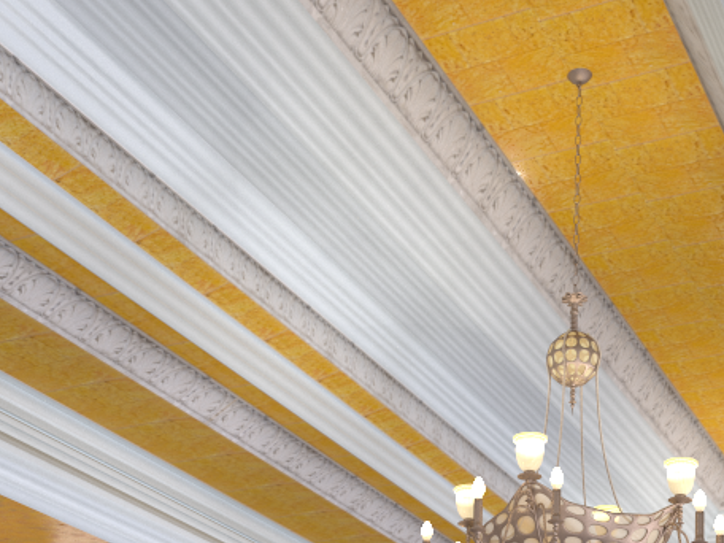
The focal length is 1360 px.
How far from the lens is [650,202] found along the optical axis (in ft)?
21.1

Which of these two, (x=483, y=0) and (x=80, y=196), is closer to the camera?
(x=80, y=196)

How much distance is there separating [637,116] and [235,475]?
7.89ft

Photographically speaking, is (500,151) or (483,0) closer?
(483,0)

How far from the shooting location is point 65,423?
19.5ft

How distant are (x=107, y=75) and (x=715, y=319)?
3800mm

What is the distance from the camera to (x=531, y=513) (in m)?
4.53

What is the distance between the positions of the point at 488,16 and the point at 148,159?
135cm

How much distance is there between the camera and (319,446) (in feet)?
21.1

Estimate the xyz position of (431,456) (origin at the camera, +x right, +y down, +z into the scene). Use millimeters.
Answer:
(353, 925, 7012)

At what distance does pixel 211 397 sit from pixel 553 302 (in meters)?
1.91

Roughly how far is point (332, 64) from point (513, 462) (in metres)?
3.14

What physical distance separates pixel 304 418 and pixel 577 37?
75.7 inches

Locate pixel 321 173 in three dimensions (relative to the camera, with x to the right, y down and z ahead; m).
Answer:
(-0.15, -0.34, 5.44)

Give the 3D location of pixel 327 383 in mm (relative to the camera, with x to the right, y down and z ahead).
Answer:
(-155, 495, 6244)

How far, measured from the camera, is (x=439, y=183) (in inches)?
233

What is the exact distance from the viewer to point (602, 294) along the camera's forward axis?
283 inches

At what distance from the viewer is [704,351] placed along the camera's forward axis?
7.72m

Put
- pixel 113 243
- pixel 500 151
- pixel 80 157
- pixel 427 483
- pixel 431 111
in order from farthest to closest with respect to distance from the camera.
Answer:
pixel 427 483 → pixel 500 151 → pixel 431 111 → pixel 113 243 → pixel 80 157

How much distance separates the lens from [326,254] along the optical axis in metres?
5.91

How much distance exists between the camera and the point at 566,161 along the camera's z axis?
6.17 metres

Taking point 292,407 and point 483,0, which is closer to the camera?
point 483,0

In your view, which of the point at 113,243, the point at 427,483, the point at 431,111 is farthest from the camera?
the point at 427,483
